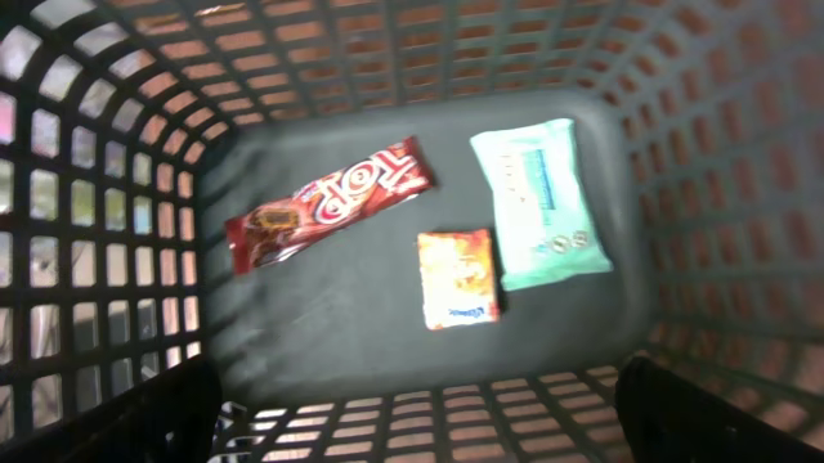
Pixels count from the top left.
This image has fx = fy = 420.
(1) how far to strafe and how far to raise or lower to aim at the grey basket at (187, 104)
Give it in metres. Format: JSON Use signs: + is left and down.
Solution: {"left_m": 0.164, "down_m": -0.023}
(2) Say whether the arm needs to shift left or right to align with the red snack packet at (384, 180). Format: JSON
Solution: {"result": "left"}
(3) In a straight line, how far is the orange snack packet at (456, 252) from the fingertips? Give it in metres. Format: JSON
Solution: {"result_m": 0.223}
(4) With 0.3 meters more along my pointing direction, would I still be short of the grey basket? Format: JSON
Solution: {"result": false}
(5) fingertips to the pale teal plastic wipes packet at (547, 238), forward component along the gripper's pointing direction only? Give it in metres. Format: JSON
Solution: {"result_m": 0.219}
(6) What is the distance between the camera and the red snack packet at (384, 180)? Give it in metres. Format: JSON
Solution: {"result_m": 0.331}
(7) which way to nudge the arm for the pale teal plastic wipes packet at (547, 238), left or right
Format: JSON
Solution: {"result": "right"}
